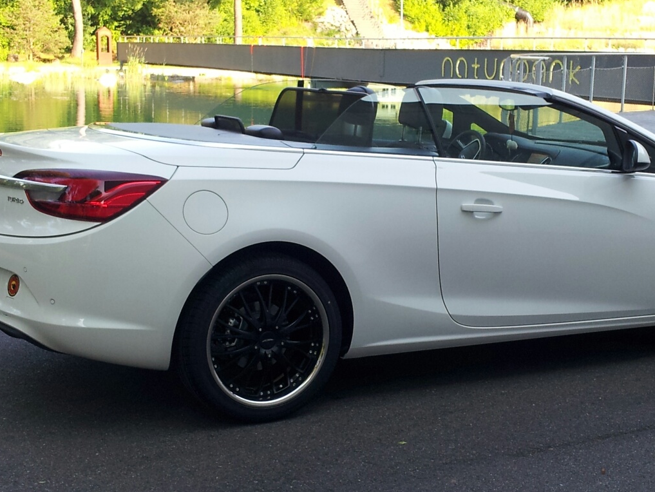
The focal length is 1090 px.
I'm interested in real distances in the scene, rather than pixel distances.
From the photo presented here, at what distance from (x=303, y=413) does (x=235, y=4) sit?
58.4 metres

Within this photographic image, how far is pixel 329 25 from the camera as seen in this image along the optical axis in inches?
2765

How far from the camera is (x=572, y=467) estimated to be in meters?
4.14

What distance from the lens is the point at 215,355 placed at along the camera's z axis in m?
4.39

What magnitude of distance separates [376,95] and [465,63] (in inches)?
827

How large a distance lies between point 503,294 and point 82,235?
195 cm

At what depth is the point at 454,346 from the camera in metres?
5.11

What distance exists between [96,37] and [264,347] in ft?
207

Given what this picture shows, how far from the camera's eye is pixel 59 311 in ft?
13.8

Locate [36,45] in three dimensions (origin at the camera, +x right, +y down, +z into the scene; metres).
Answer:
(-16.30, -11.22, 61.60)

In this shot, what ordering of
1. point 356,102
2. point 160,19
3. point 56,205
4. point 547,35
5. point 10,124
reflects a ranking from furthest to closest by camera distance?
point 160,19
point 547,35
point 10,124
point 356,102
point 56,205

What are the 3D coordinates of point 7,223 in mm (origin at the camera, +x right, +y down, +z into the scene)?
(-1278, -90, 4395)

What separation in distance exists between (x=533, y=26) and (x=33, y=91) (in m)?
27.6

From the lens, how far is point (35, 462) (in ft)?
13.5

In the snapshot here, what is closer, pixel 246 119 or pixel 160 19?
pixel 246 119

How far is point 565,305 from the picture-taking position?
5173 mm

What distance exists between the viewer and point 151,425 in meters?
4.53

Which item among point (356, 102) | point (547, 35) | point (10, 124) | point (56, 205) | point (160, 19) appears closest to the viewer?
point (56, 205)

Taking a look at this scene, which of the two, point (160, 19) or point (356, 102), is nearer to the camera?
point (356, 102)

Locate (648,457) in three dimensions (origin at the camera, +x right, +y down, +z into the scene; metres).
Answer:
(1.26, 0.83, 4.25)

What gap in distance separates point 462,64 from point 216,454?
22.3 metres

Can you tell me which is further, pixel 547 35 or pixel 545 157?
pixel 547 35

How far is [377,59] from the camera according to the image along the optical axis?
95.7 ft
